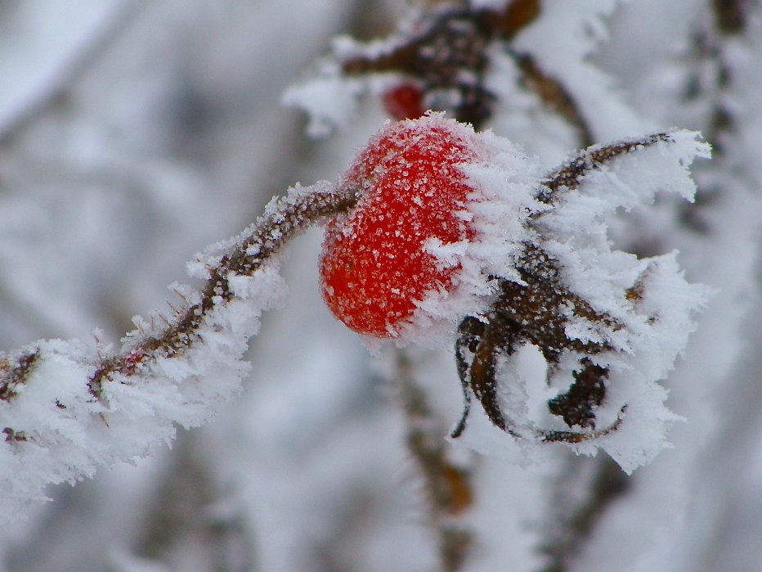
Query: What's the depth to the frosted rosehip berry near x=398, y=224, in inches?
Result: 3.6 in
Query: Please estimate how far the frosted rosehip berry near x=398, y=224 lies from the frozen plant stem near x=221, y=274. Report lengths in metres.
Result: 0.014 m
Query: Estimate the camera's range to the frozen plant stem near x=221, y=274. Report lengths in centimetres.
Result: 8.8 cm
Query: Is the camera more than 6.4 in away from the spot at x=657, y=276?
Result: no
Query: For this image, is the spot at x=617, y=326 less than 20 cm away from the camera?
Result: yes
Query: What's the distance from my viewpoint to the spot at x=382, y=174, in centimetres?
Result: 9.4 cm
